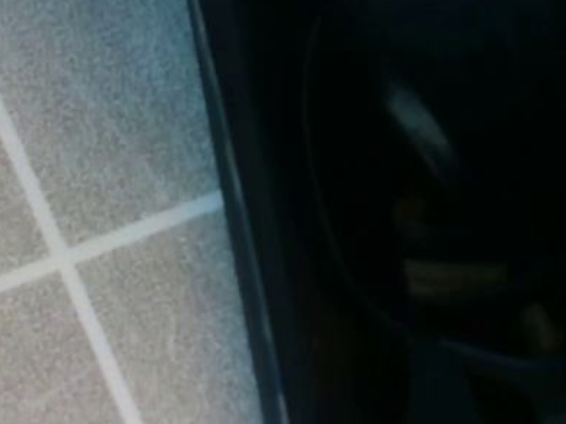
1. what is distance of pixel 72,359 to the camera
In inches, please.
The z-distance from the camera to pixel 72,359 is 5.6 inches.
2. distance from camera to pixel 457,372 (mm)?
Measured from the camera, pixel 457,372 is 97 millimeters away.
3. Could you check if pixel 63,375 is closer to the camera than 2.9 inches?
no
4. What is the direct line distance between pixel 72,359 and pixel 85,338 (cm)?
The direct distance between pixel 72,359 and pixel 85,338 works out to 0.4 centimeters.
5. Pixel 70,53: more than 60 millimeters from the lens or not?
yes
